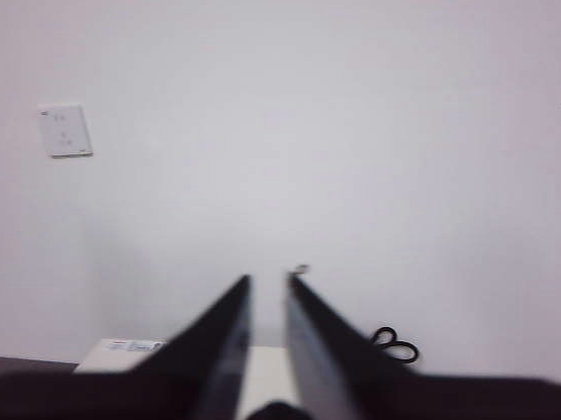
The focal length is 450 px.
How far is the spot at (150, 358) from the spot at (435, 180)?
(A) 70.2cm (B) 42.7cm

(A)

How far does the camera sit from the spot at (150, 358)?
(A) 3.9cm (B) 8.5cm

(B)

The spot at (485, 14): less than 40cm from camera?
(A) Yes (B) No

(B)

does the spot at (435, 180) sit further than 47cm away from the lens
(A) Yes (B) No

(A)

